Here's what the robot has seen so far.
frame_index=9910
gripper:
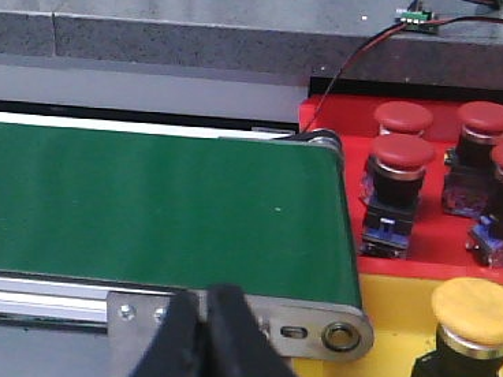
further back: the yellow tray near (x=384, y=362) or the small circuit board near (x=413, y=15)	small circuit board
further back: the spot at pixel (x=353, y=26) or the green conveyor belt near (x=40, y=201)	spot at pixel (x=353, y=26)
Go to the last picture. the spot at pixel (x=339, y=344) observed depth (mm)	297
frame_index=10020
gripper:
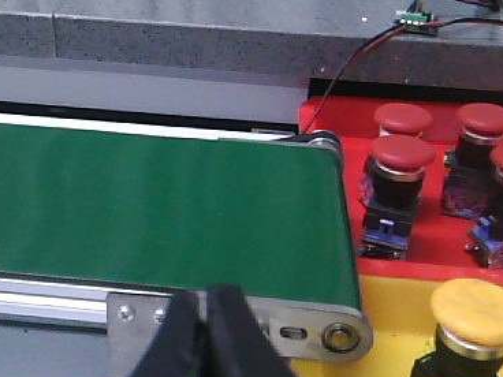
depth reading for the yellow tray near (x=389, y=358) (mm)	366
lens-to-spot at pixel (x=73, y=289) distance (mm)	292
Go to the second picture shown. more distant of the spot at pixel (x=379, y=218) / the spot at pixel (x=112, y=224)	spot at pixel (x=379, y=218)
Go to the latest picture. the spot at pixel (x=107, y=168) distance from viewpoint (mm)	379
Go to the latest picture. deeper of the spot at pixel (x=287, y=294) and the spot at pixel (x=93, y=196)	spot at pixel (x=93, y=196)
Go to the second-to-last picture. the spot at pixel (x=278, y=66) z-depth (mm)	557
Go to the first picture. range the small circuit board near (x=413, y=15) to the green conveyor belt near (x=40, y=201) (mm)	345
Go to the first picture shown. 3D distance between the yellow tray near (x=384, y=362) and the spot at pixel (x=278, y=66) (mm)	277
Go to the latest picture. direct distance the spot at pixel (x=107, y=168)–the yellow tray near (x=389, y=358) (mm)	184
